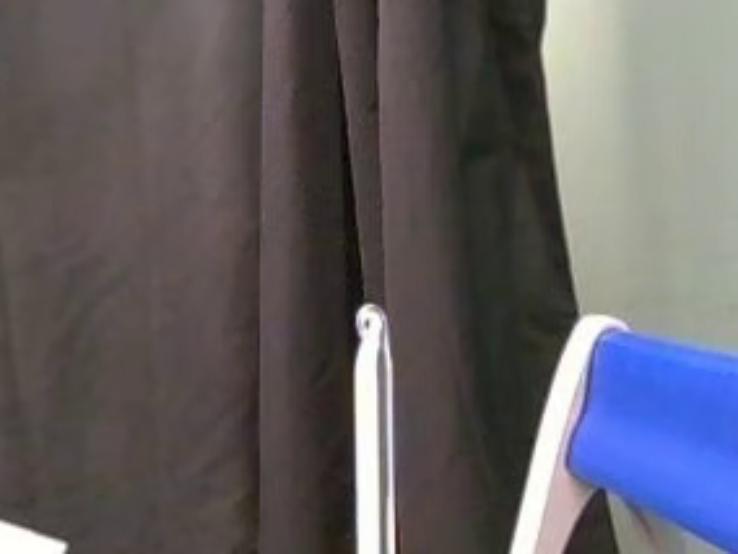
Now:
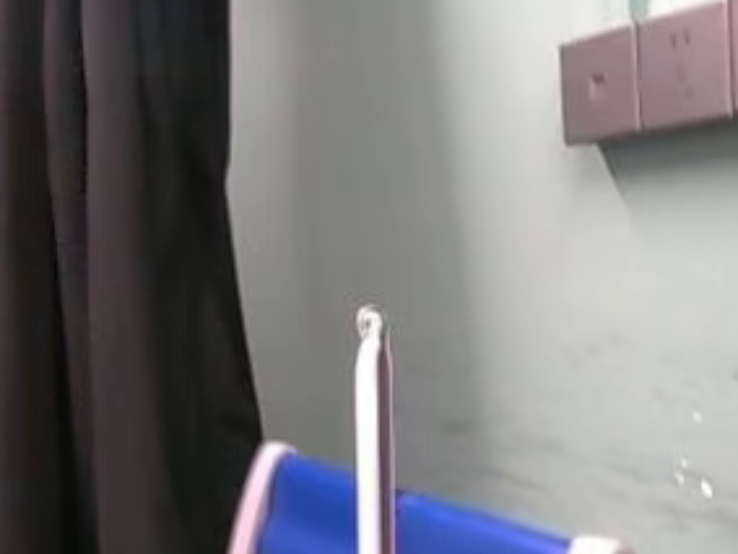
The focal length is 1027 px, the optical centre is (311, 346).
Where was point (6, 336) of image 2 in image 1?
[293, 222]
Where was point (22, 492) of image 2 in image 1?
[309, 393]
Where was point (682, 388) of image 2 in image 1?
out of view
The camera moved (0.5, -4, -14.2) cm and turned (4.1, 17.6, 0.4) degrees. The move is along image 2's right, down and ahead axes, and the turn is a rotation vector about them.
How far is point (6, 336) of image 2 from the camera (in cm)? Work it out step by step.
In image 1: (293, 222)
Lens distortion: small
With the camera's turn undone = (293, 222) rotated by (-4.1, -17.6, -0.4) degrees = (-34, 293)
Parallax in y = 293 - 336 = -43 px
Pixels from centre = 293 - 346 = -53 px
Depth = (focal length * move down - pixels from centre * move ahead) / parallax = (1027 * (-4) - (-53) * (-14.2)) / (-43) = (-4108 - 752.6) / (-43) = -4860.6 / (-43) = 113.0 cm
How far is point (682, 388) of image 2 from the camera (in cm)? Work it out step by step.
In image 1: out of view, so can't triangulate
Estimated depth ~ 83.4 cm
